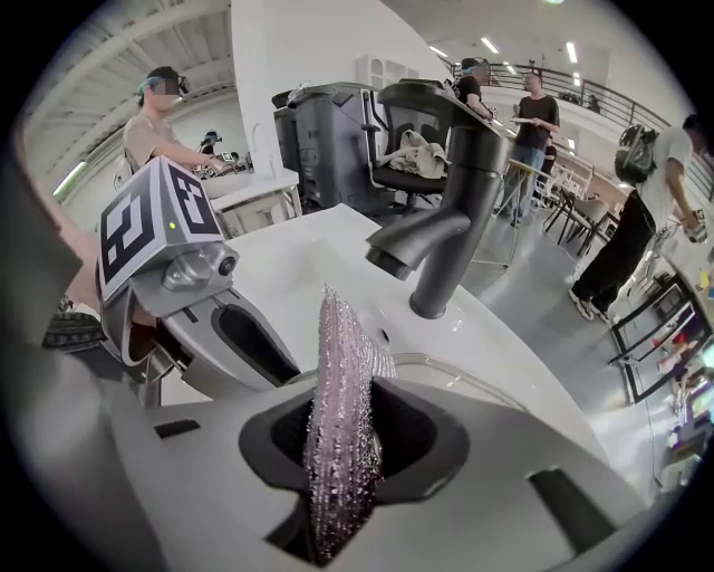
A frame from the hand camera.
Relative to the camera, the point at (x=380, y=148) sits at a depth of 1020 millimeters.
The real-world distance between the point at (x=243, y=391) and the point at (x=329, y=354) is approximately 62 millimeters.
The camera sees the point at (x=329, y=354) at a depth of 76 millimeters.
The distance from the camera to the point at (x=497, y=369) is 135 millimeters.
The 3D distance between the point at (x=273, y=320) and the point at (x=322, y=378) comes to 162 millimeters.
The picture puts the point at (x=273, y=320) at a depth of 200 millimeters.
distance from the point at (x=374, y=225) to the point at (x=497, y=369) is roughly 310 millimeters
In the comparison between the point at (x=243, y=391) and the point at (x=374, y=225), the closer to the camera is the point at (x=243, y=391).
